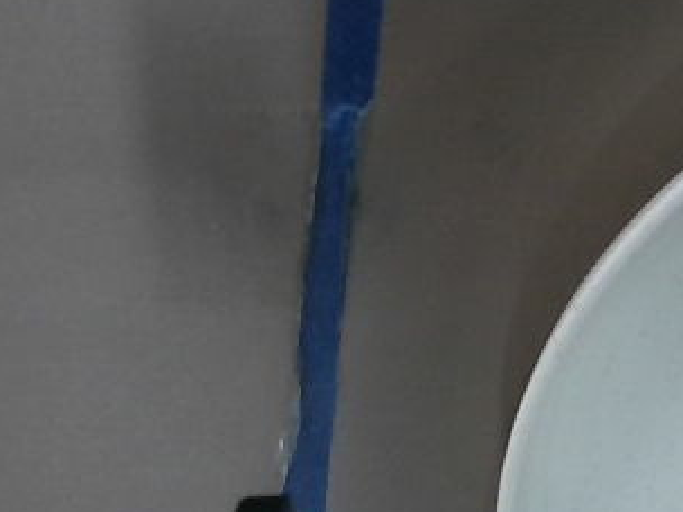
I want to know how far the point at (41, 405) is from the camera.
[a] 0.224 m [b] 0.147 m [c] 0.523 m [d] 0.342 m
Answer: a
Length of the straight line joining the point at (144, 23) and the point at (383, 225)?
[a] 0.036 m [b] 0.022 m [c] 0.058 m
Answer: c
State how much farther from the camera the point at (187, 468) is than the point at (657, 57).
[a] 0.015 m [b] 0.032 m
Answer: b
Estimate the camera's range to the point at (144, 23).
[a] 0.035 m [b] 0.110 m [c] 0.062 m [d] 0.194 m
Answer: d
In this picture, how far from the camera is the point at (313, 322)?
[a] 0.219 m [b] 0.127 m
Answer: a
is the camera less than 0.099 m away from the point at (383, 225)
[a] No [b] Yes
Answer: a
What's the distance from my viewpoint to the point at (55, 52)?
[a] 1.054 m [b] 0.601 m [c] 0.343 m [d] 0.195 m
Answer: d
